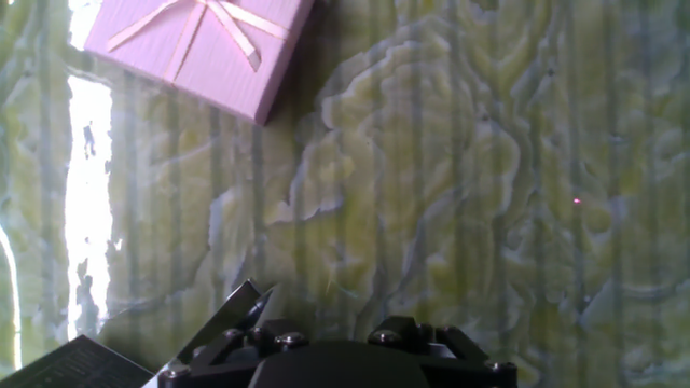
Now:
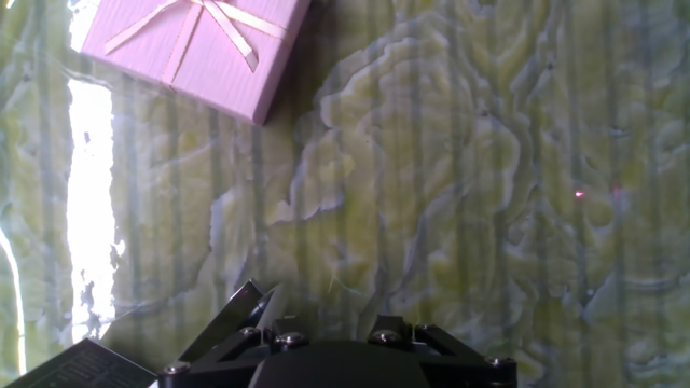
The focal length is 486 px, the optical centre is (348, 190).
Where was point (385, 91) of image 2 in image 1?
[386, 93]
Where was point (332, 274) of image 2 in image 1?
[330, 275]
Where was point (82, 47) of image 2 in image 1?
[85, 44]
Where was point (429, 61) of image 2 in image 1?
[431, 65]
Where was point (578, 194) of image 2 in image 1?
[576, 200]
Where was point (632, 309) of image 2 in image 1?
[628, 316]
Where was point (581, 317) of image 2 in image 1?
[578, 323]
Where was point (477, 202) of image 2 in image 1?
[476, 206]
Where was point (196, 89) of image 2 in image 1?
[198, 88]
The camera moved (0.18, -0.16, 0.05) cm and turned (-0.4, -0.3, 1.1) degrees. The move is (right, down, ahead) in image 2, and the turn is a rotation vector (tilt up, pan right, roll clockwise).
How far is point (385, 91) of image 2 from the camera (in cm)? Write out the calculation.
In image 1: (386, 93)
Lens distortion: small
Without the rotation = (386, 93) rotated by (0.4, 0.3, -1.1) degrees = (387, 89)
Disparity in x = 387 - 385 = 2 px, too small to triangulate
Depth ~ 48.7 cm
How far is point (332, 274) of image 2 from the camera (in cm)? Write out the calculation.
In image 1: (330, 275)
Lens distortion: small
Without the rotation = (330, 275) rotated by (0.4, 0.3, -1.1) degrees = (334, 272)
Disparity in x = 334 - 332 = 2 px, too small to triangulate
Depth ~ 48.3 cm
